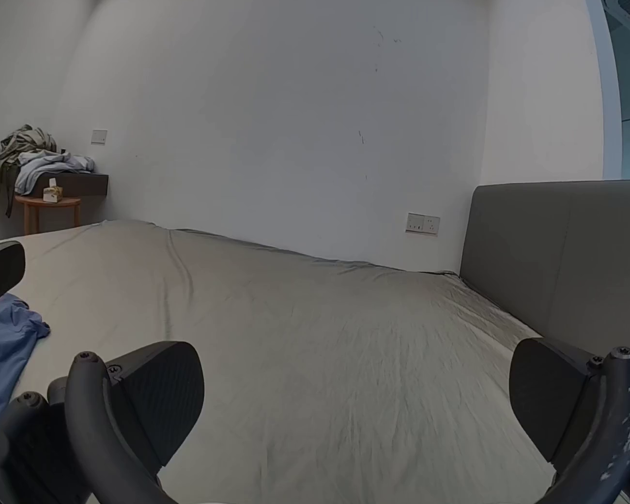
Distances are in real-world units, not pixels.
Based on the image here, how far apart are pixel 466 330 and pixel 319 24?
1634 mm

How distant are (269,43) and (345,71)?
0.466m

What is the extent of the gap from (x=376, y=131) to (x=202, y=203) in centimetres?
100.7

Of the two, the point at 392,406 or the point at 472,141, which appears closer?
the point at 392,406

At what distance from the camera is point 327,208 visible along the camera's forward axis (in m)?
1.386

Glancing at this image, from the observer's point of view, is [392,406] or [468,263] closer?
[392,406]

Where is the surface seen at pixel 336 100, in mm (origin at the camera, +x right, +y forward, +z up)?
(91, 1262, 774)

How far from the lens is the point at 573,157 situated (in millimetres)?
538

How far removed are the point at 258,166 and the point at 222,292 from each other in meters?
0.767

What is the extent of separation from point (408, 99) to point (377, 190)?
0.522 meters

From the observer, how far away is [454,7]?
41.44 inches

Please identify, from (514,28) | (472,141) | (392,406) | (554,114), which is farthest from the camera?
(472,141)

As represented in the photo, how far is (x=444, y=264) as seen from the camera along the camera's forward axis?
139.8 cm

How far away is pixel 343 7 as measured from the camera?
112.8 centimetres

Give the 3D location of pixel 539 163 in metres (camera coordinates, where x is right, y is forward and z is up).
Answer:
(0.787, 0.707, 0.288)

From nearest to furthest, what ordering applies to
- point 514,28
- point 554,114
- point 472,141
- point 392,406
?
point 392,406 → point 554,114 → point 514,28 → point 472,141

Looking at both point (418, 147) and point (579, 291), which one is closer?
point (579, 291)

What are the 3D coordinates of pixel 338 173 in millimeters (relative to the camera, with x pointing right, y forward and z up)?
(116, 1343, 397)

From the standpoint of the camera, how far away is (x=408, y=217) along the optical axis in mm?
1364

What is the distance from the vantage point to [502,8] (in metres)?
0.774

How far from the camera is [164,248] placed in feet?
3.679

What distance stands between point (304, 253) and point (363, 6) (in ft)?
4.795

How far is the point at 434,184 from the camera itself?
1.316m
